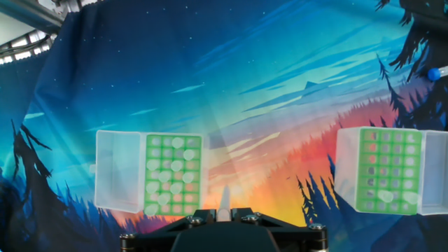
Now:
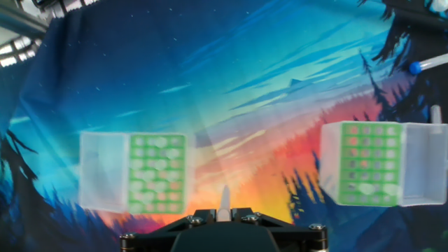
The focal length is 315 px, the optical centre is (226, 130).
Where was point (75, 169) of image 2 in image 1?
[89, 166]
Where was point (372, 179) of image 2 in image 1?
[391, 186]
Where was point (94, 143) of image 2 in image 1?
[109, 142]
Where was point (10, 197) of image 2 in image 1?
[24, 194]
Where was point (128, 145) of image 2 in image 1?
[144, 145]
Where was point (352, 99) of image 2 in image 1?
[369, 103]
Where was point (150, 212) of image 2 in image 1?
[165, 213]
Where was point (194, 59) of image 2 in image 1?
[210, 60]
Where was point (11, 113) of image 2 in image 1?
[25, 107]
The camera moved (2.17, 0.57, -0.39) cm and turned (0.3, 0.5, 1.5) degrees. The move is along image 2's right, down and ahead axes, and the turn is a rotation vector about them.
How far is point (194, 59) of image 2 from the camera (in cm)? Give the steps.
In image 1: (210, 60)
Lens distortion: small
Without the rotation = (210, 60) rotated by (-0.3, -0.5, -1.5) degrees = (205, 62)
Disparity in x = 205 − 194 = 11 px
Pixels from centre = 205 − 226 = -21 px
Depth = (focal length × move right − pixels from centre × move ahead) / disparity = (315 × 2.17 − (-21) × (-0.39)) / 11 = (683.55 − 8.19) / 11 = 675.36 / 11 = 61.4 cm
